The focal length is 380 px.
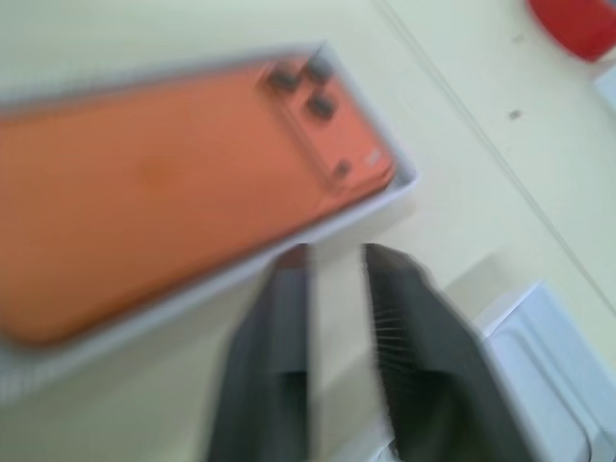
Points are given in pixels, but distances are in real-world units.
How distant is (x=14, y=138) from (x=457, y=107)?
27.1 cm

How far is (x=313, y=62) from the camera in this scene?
19.9cm

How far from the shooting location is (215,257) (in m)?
0.134

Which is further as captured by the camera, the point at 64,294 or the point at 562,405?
the point at 562,405

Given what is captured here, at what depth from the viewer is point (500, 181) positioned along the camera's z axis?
0.866 feet

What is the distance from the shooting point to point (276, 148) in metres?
0.170

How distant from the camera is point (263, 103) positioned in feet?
0.586

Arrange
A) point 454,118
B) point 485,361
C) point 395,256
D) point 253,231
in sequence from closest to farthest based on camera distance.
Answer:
point 485,361, point 395,256, point 253,231, point 454,118

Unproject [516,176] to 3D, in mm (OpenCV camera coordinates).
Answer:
(155, -39, 274)

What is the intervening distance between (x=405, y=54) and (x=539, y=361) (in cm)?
22.7

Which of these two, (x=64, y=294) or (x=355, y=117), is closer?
(x=64, y=294)

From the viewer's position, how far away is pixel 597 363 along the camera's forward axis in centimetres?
19.4

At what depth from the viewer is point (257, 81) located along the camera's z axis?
18.3 cm

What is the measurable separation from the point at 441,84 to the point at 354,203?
16.6cm

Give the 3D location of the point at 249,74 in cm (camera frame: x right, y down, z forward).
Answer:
(-2.6, -7.6, 18.3)

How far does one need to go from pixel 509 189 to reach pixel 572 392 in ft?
0.441

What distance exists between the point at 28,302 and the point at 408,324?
0.356 ft

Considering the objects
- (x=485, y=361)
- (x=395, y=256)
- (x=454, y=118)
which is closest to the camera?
(x=485, y=361)

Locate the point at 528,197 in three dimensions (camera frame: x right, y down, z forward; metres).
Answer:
(0.161, -0.024, 0.269)

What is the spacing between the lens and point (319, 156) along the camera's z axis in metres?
0.176

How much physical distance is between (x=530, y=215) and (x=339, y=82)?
0.164m

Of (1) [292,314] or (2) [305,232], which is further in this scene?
(2) [305,232]

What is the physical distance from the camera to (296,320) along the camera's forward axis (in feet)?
0.221
